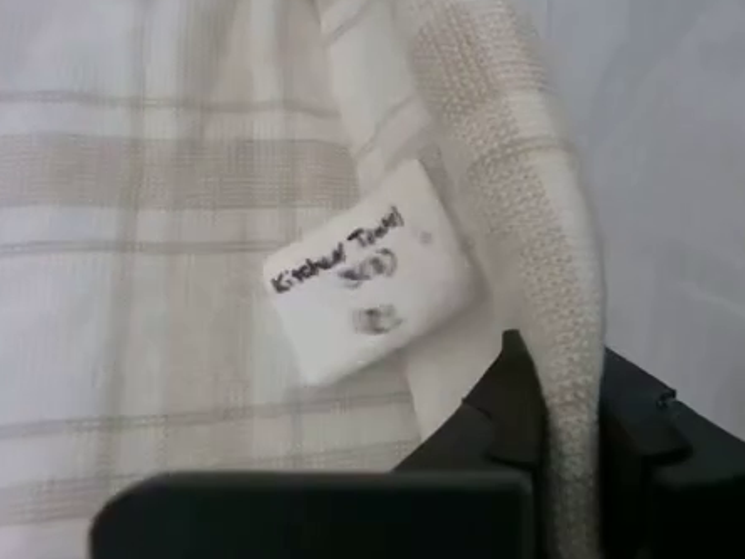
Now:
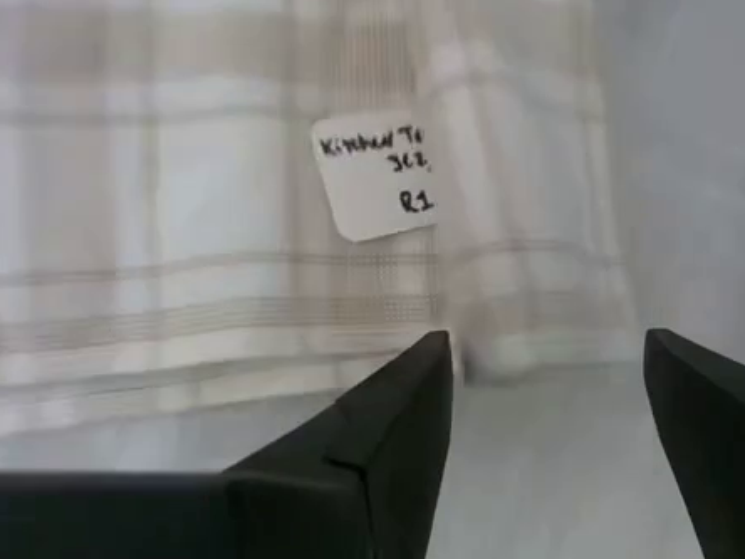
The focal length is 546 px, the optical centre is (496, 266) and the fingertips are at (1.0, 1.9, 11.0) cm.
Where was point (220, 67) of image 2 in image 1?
[38, 193]
